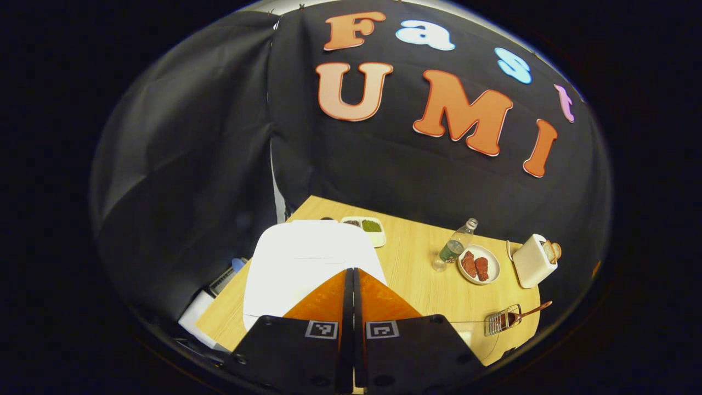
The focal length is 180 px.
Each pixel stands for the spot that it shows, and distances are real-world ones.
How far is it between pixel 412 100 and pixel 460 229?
0.540 m

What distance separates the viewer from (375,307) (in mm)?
86

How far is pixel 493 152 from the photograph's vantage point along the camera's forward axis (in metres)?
0.507

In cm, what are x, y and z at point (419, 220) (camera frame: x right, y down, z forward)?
(32.4, 10.9, 78.5)

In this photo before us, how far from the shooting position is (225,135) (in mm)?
580

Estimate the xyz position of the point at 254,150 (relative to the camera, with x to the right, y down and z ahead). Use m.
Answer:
(-0.513, -0.298, 0.797)

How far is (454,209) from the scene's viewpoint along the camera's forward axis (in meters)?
0.693

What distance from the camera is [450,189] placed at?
2.150ft

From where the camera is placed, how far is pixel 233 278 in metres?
0.387

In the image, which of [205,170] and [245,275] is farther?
[205,170]

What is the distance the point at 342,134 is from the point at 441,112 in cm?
44.0

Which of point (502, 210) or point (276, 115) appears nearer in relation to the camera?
point (502, 210)

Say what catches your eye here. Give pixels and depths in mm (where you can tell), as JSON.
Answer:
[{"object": "white toaster", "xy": [533, 259]}, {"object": "wooden table", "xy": [422, 285], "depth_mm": 423}, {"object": "white rice cooker", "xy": [307, 258]}, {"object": "wooden spoon", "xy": [525, 314]}, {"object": "chopstick holder", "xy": [500, 323]}, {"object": "clear bottle", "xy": [455, 249]}]

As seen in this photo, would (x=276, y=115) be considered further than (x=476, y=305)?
Yes

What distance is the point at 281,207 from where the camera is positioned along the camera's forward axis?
120.0 cm

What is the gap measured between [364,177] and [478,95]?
663 mm

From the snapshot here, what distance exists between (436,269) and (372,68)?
0.873 meters

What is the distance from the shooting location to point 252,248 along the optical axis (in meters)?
1.047
